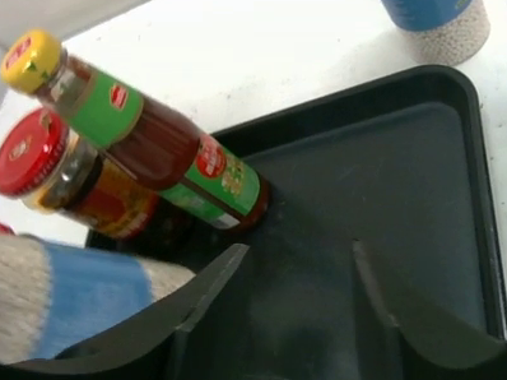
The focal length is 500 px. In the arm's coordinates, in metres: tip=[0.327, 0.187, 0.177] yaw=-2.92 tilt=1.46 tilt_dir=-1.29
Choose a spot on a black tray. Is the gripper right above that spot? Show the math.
Black tray: pixel (378, 162)
Spot straight below the gripper: (458, 363)
Offset right in the picture ≈ -0.030 m
Offset up in the picture ≈ 0.138 m
Picture right, in the arm's axes = (cos(yaw), sin(yaw)) = (cos(-2.92), sin(-2.92)) = (-0.976, -0.220)
Picture up, in the arm's axes = (-sin(yaw), cos(yaw)) = (0.220, -0.976)
Move = offset right × picture right + offset up × picture up = -0.030 × (-0.976, -0.220) + 0.138 × (0.220, -0.976) = (0.060, -0.128) m
Goal = tip + move = (0.327, 0.187) + (0.060, -0.128) = (0.387, 0.059) m
Distance to move = √(0.060² + (-0.128)²) = 0.141 m
Lined up (within 0.02 m)? 0.141 ≥ 0.02, so no
